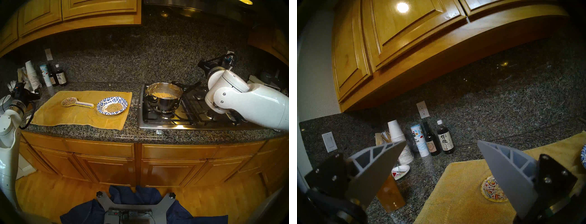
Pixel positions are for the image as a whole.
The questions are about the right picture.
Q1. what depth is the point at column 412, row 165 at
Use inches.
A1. 24.9 inches

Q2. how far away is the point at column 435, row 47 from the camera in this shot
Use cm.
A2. 36.0 centimetres

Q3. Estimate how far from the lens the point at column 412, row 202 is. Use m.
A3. 0.336 metres

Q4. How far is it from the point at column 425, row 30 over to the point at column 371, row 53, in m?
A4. 0.283 metres

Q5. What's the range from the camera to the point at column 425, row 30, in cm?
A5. 33.6 centimetres

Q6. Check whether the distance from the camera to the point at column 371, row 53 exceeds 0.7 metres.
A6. Nope

